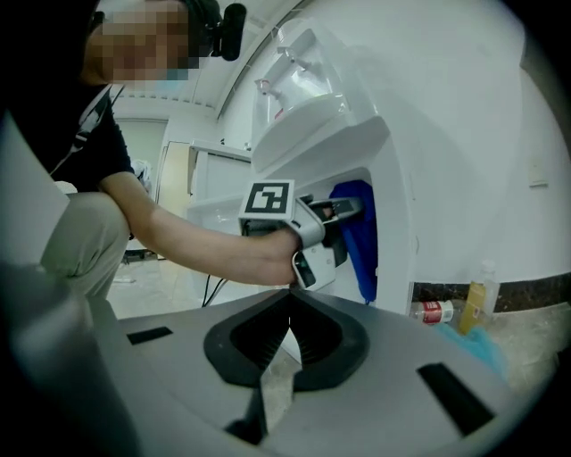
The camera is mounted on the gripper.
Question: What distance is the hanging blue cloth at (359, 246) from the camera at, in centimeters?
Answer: 17.0 centimeters.

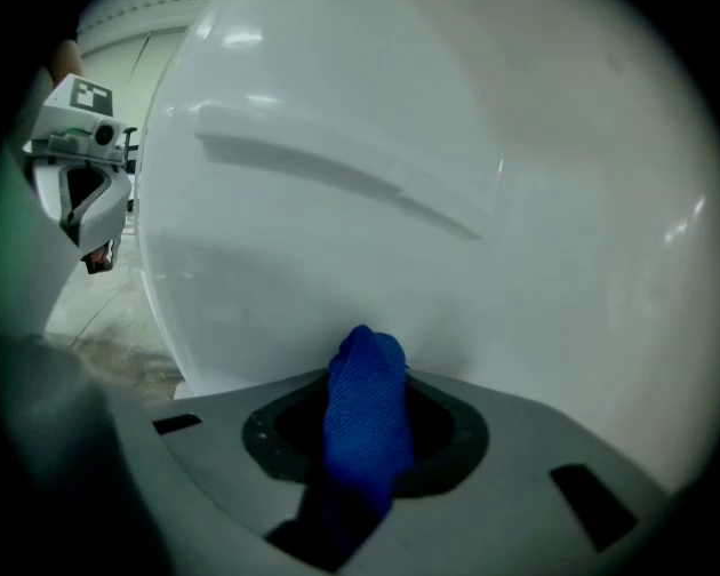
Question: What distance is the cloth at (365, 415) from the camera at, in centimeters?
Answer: 5.6 centimeters.

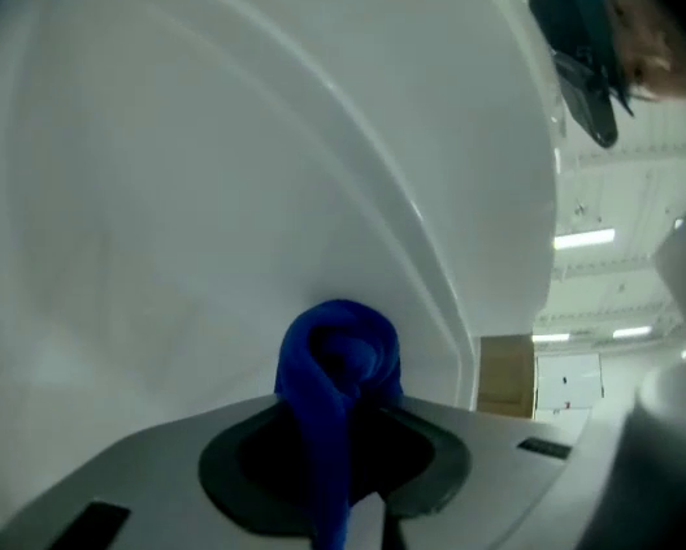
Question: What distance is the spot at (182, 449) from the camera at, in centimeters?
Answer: 2.7 centimeters.

